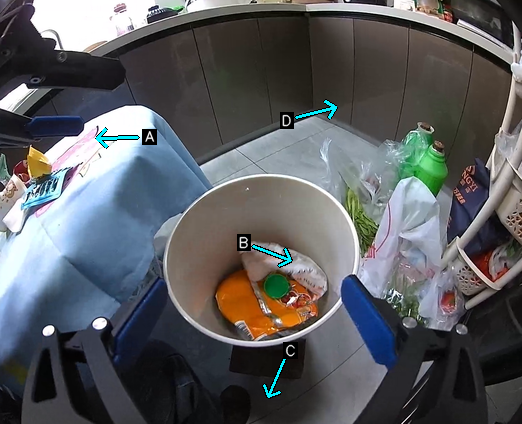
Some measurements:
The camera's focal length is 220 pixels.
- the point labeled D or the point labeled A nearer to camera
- the point labeled A
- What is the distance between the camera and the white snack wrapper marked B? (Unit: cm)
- 29.6 cm
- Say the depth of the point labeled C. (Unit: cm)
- 43.7 cm
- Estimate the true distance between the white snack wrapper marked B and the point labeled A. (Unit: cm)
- 34.2 cm
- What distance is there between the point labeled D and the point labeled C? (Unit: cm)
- 143.0 cm
